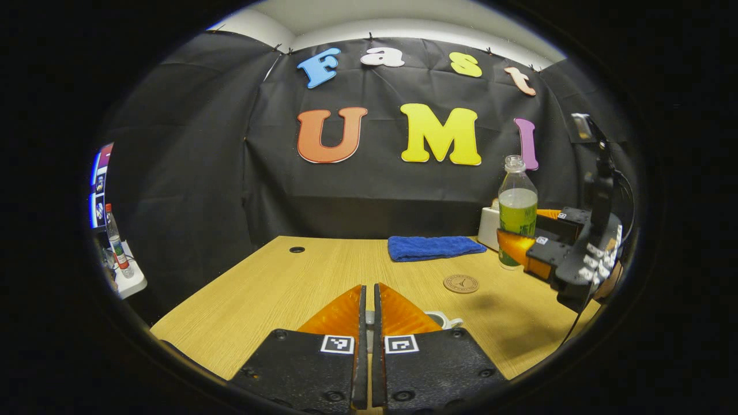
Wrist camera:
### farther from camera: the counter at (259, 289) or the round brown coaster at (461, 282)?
the round brown coaster

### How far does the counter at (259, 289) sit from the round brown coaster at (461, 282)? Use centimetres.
46.1 cm

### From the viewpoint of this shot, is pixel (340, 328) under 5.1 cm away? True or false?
false

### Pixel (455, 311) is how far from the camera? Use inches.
10.6 in

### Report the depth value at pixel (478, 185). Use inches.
25.2 in

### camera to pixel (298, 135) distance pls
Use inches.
27.4 in

